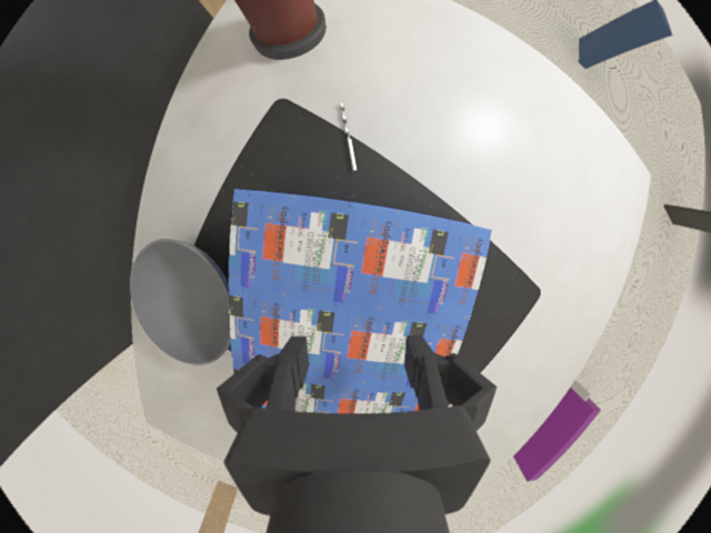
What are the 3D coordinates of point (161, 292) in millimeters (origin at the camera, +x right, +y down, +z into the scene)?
(-252, 34, 271)

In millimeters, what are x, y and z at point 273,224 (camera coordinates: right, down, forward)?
(-60, -31, 184)

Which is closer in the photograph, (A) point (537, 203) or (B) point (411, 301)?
(B) point (411, 301)

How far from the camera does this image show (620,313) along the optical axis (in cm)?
138.3

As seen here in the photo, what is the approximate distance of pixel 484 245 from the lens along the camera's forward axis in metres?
0.191

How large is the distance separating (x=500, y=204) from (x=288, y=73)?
28.8 cm

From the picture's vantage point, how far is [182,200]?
0.260 m

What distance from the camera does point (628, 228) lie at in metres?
0.276

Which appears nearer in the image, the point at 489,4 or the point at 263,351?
the point at 263,351

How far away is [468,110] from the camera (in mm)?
241

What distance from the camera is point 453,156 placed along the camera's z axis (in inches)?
10.05

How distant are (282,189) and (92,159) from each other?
15.93 inches

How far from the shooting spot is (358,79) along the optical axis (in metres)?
0.233

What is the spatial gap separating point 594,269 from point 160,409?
0.807 meters

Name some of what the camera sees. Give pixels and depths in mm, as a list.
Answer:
- box [349, 292]: 198 mm
- bowl [181, 301]: 286 mm

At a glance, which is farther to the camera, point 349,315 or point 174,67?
point 174,67

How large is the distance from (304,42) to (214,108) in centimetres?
12.7

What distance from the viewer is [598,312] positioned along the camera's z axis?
0.313m
